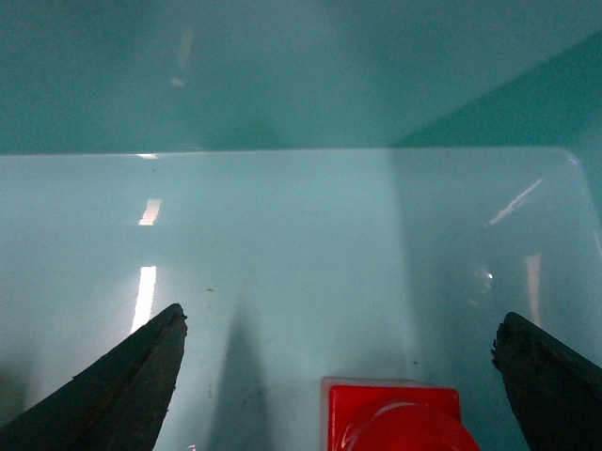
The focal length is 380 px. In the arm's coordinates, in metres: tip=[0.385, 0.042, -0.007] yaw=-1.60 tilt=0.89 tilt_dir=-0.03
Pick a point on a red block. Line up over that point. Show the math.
Red block: pixel (395, 419)
Spot straight below the gripper: (332, 330)
Offset right in the picture: about 0.009 m
Offset up in the picture: about -0.023 m
Picture right, in the arm's axes = (cos(yaw), sin(yaw)) = (cos(-1.60), sin(-1.60)) = (-0.029, -1.000)
Picture up, in the arm's axes = (-sin(yaw), cos(yaw)) = (1.000, -0.029)
Move = offset right * picture right + offset up * picture up = 0.009 * (-0.029, -1.000) + (-0.023) * (1.000, -0.029) = (-0.023, -0.008) m
Goal = tip + move = (0.385, 0.042) + (-0.023, -0.008) = (0.362, 0.034) m
Distance to move = sqrt((-0.023)^2 + (-0.008)^2) = 0.024 m
Lined up to begin with (within 0.02 m)? 0.024 >= 0.02, so no
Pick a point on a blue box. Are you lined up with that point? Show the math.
Blue box: pixel (283, 236)
Spot straight below the gripper: (332, 330)
Offset right in the picture: about -0.017 m
Offset up in the picture: about 0.033 m
Picture right, in the arm's axes = (cos(yaw), sin(yaw)) = (cos(-1.60), sin(-1.60)) = (-0.029, -1.000)
Picture up, in the arm's axes = (-sin(yaw), cos(yaw)) = (1.000, -0.029)
Move = offset right * picture right + offset up * picture up = -0.017 * (-0.029, -1.000) + 0.033 * (1.000, -0.029) = (0.033, 0.016) m
Goal = tip + move = (0.385, 0.042) + (0.033, 0.016) = (0.418, 0.058) m
Distance to move = sqrt(0.033^2 + 0.016^2) = 0.037 m
Lined up (within 0.02 m)? 0.037 >= 0.02, so no
